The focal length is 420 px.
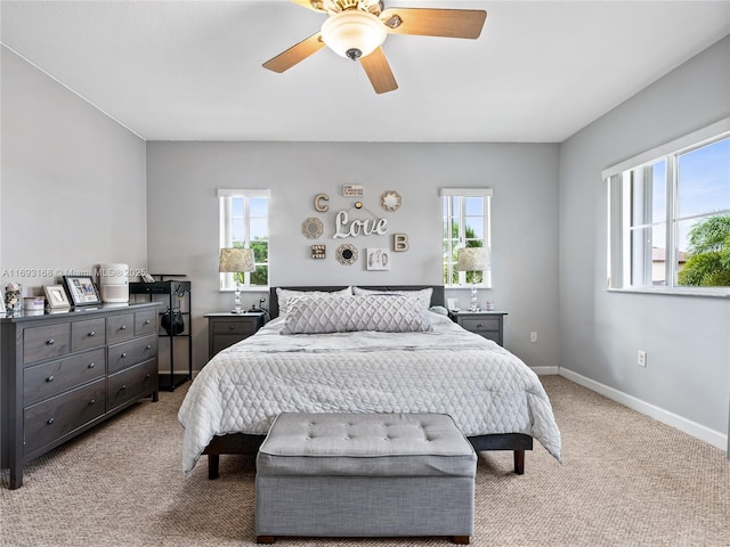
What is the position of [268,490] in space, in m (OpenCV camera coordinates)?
(-0.39, 0.88, 1.68)

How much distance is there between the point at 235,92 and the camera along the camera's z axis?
10.8ft

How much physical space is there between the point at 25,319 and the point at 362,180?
3155 millimetres

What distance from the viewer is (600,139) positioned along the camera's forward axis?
3.84 metres

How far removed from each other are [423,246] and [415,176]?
30.5 inches

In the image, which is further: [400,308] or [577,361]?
[577,361]

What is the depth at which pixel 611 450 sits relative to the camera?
8.52ft

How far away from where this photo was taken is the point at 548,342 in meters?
4.61

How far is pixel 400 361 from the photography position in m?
2.28

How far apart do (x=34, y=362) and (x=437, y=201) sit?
3684 mm

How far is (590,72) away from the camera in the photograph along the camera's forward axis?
2.97 metres

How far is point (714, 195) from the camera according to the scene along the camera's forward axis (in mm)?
2781

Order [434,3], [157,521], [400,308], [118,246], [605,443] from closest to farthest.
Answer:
[157,521]
[434,3]
[605,443]
[400,308]
[118,246]

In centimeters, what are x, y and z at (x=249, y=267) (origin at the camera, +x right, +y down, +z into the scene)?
(-115, -6, 412)

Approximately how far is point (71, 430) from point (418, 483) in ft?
7.39

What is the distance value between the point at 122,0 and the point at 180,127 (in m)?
1.89

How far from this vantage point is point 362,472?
166cm

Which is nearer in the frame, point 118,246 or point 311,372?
point 311,372

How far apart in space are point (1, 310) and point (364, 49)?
8.31 ft

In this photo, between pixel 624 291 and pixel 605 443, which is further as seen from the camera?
pixel 624 291

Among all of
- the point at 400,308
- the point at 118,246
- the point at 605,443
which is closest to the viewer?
the point at 605,443

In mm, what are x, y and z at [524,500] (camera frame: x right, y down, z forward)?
(776, 1110, 2025)

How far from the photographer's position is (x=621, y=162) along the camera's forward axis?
140 inches
